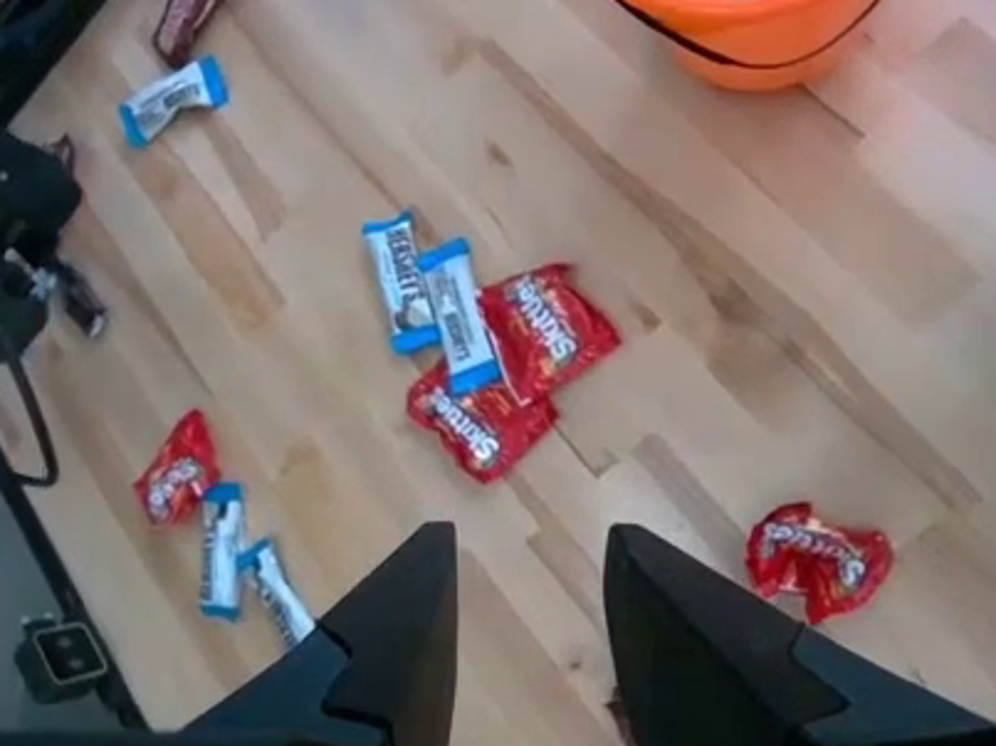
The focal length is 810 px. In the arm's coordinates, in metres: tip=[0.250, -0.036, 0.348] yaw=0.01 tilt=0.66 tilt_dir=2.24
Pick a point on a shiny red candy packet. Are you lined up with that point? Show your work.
Shiny red candy packet: at (821, 561)
Spot straight below the gripper: (776, 552)
Error right in the image ~ 0.020 m
Error up in the image ~ -0.005 m
Image right, in the arm's axes = (cos(yaw), sin(yaw)) = (cos(0.01), sin(0.01)) = (1.000, 0.010)
Image up, in the arm's axes = (-sin(yaw), cos(yaw)) = (-0.010, 1.000)
Move = error right * image right + error up * image up = 0.020 * (1.000, 0.010) + (-0.005) * (-0.010, 1.000) = (0.020, -0.005) m
New position = tip + move = (0.250, -0.036) + (0.020, -0.005) = (0.270, -0.041) m
Length of the move = sqrt(0.020**2 + (-0.005)**2) = 0.021 m
Lined up (within 0.02 m)? 0.021 >= 0.02, so no
